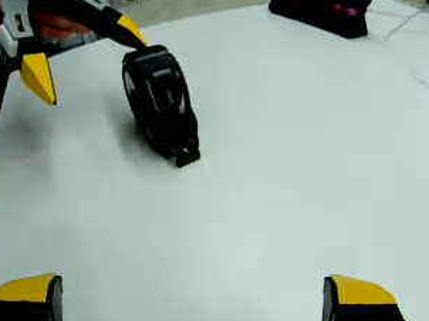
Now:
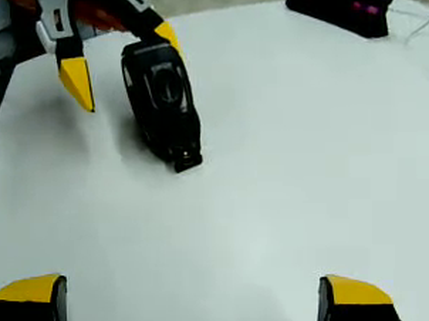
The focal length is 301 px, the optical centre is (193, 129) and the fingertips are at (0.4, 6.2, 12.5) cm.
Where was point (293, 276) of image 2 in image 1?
[290, 275]
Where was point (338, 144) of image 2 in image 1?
[324, 137]
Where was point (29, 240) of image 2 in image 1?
[42, 239]
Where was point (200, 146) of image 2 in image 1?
[198, 142]
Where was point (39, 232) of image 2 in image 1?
[51, 230]
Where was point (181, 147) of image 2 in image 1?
[181, 145]
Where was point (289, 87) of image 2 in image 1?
[275, 87]
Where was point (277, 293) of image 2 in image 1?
[275, 293]
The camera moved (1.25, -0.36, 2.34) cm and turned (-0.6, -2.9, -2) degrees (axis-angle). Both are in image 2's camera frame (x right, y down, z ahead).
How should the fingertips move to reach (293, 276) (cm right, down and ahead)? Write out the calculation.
Match in image 1: (290, 275)
Lens distortion: too large to triangulate
Estimated depth ≈ 16.1 cm
Right of the camera ≈ 6.1 cm
Down from the camera ≈ 9.0 cm
Offset = (right, down, depth) − fingertips = (6.1, 9.0, 16.1) − (0.4, 6.2, 12.5) = (5.7, 2.8, 3.6) cm
Between the fingers? no
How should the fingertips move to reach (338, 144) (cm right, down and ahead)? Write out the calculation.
Match in image 1: (324, 137)
Lens distortion: too large to triangulate
Estimated depth ≈ 25.1 cm
Right of the camera ≈ 13.2 cm
Down from the camera ≈ 1.4 cm
Offset = (right, down, depth) − fingertips = (13.2, 1.4, 25.1) − (0.4, 6.2, 12.5) = (12.8, -4.8, 12.6) cm
Between the fingers? no
